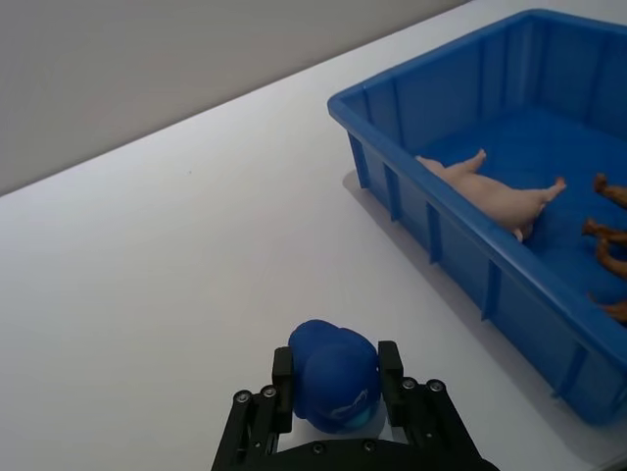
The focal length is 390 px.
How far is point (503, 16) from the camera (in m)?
0.468
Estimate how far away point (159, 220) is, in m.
0.332
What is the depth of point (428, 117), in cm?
28.8
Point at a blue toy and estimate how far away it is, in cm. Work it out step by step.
Pixel: (334, 375)
Opposite edges: (295, 379), (378, 372)
Apparent span = sqrt((378 - 295)^2 + (379 - 372)^2) = 83 px
True span: about 3.4 cm
Distance from the camera = focal length * true span / apparent span = 390 * 3.4 / 83 = 16.0 cm
